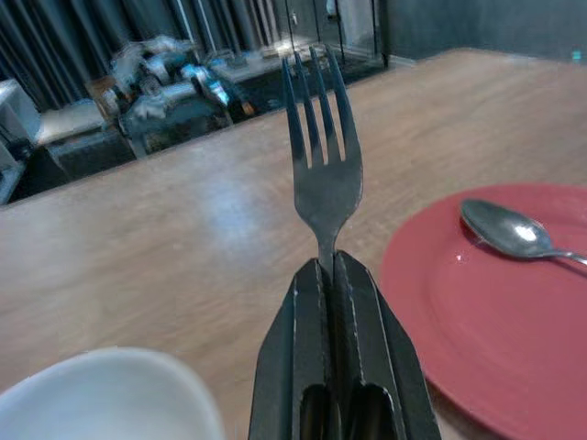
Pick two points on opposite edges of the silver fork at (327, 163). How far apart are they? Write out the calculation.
Physical size ≈ 2.3 cm
Edge pixels: (294, 167), (360, 160)
Size in pixels = √((360 - 294)² + (167 - 160)²) = 66 px
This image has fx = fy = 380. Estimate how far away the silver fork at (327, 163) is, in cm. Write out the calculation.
Distance = focal length × physical size / size in pixels = 380 × 2.3 / 66 = 13.2 cm
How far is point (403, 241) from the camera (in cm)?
27.6
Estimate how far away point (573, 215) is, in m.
0.27
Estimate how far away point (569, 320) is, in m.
0.21
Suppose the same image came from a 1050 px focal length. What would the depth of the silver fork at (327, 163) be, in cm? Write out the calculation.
Distance = focal length × physical size / size in pixels = 1050 × 2.3 / 66 = 36.6 cm
